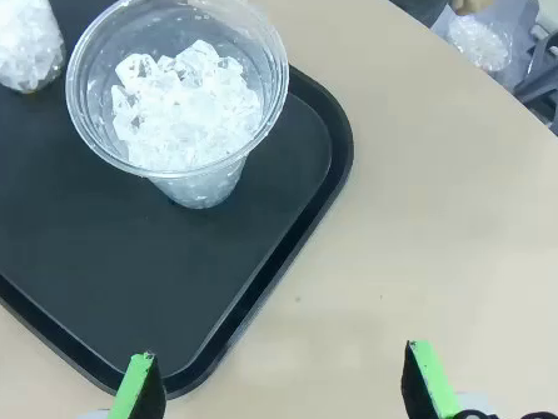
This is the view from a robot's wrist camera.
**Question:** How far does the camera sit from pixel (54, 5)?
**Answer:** Somewhere near 13.5in.

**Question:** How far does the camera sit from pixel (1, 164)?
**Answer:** Somewhere near 12.4in.

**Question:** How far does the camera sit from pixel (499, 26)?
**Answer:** Somewhere near 49.1in.

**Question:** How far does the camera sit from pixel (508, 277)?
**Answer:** Somewhere near 12.1in.

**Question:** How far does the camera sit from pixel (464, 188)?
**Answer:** Somewhere near 12.6in.

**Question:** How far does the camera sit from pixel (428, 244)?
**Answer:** Somewhere near 12.2in.

